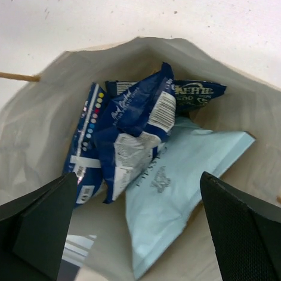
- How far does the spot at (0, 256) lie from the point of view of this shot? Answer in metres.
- 0.067 m from the camera.
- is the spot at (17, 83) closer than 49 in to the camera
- yes
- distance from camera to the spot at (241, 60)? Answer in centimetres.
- 45.2 cm.
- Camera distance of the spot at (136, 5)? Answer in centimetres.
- It's 47.5 cm away.
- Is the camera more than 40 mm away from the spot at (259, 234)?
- yes
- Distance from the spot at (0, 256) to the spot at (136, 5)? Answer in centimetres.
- They're about 51.1 cm apart.
